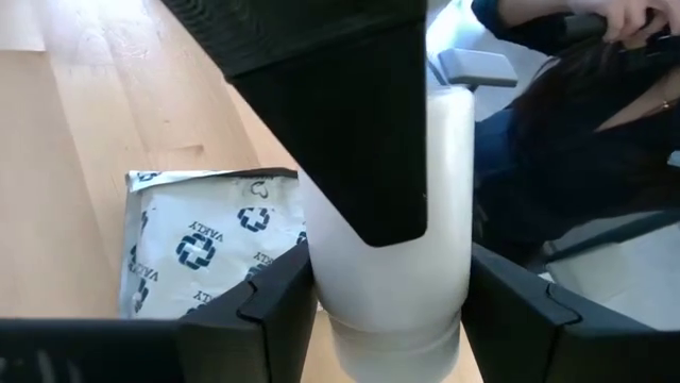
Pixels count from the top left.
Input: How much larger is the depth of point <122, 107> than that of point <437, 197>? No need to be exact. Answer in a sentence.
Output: The offset in depth of point <122, 107> relative to point <437, 197> is 232 millimeters.
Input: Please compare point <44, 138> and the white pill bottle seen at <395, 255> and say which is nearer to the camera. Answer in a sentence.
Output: Between point <44, 138> and the white pill bottle seen at <395, 255>, the one closer to the camera is the white pill bottle seen at <395, 255>.
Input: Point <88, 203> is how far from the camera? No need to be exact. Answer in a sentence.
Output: Point <88, 203> lies at roughly 253 millimeters from the camera.
